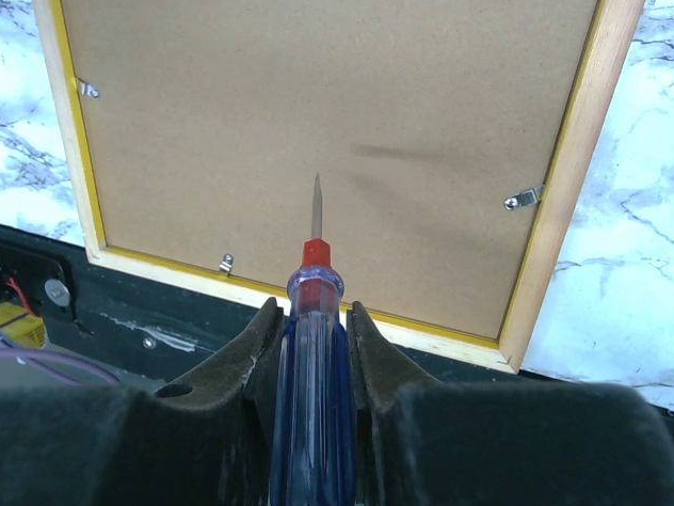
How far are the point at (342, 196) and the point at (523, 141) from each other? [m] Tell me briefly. Measured in 3D, the distance from the point at (342, 196) to the point at (523, 141) is 0.105 m.
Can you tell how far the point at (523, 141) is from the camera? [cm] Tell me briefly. In camera coordinates, the point at (523, 141) has a depth of 21.3 cm.
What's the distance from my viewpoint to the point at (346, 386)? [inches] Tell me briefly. The z-distance from the camera to the point at (346, 386) is 4.6 in.
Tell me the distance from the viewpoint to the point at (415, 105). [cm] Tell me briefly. Measured from the camera, the point at (415, 105) is 22.3 cm away.
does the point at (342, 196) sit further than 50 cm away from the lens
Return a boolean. false
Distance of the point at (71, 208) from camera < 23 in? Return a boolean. true
